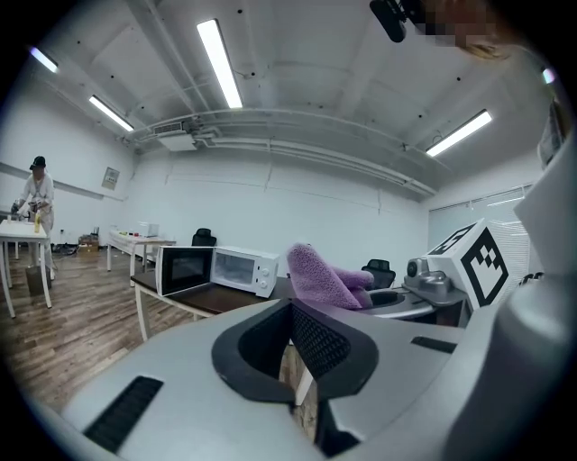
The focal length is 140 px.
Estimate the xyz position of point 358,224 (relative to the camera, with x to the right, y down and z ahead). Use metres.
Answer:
(1.450, -0.175, 2.636)

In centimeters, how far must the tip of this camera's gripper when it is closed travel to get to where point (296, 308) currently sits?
1.5

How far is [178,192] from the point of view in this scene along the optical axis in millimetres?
2606

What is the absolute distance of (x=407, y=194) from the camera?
108.05 inches

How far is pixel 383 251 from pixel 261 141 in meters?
3.283

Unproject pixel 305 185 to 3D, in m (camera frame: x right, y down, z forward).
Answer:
(0.346, -0.966, 2.686)

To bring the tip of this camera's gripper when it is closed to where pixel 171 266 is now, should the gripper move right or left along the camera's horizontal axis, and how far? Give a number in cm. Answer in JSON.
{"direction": "left", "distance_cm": 57.8}

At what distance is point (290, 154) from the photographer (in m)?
2.359

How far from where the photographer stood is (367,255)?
2578mm

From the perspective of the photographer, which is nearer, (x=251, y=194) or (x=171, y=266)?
(x=171, y=266)

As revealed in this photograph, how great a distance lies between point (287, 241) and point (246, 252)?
1709mm

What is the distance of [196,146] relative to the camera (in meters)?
2.505

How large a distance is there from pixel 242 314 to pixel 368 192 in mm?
3340

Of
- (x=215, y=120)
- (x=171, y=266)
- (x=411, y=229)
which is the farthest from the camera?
(x=411, y=229)

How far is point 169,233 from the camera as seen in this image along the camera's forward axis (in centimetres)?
250.3

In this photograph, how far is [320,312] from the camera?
0.265ft

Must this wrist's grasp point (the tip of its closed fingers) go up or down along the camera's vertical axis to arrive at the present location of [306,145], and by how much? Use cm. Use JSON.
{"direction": "up", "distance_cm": 158.5}

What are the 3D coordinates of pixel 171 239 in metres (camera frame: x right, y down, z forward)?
(-2.588, 0.133, 2.494)

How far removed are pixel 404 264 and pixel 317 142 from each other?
129.78 inches

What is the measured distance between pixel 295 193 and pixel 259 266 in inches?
84.12

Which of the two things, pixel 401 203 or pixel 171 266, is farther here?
pixel 401 203

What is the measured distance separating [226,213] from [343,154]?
97.54 inches

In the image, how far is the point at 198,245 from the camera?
234.9 centimetres

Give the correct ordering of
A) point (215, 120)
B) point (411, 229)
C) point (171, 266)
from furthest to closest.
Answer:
point (411, 229)
point (215, 120)
point (171, 266)

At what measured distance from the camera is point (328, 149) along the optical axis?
2303mm

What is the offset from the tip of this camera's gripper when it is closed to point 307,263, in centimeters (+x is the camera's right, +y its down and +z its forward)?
(0.9, -2.8, 0.3)

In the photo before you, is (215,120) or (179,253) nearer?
(179,253)
